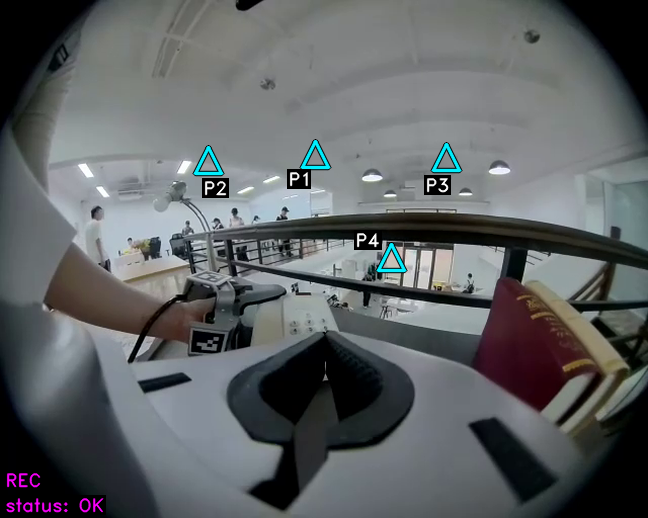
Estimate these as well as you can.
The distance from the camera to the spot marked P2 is two hundred fourteen centimetres.
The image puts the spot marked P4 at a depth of eight hundred five centimetres.
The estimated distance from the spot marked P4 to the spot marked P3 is five hundred forty-five centimetres.
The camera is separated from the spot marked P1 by four hundred eleven centimetres.
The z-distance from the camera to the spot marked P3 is three hundred seventy-nine centimetres.
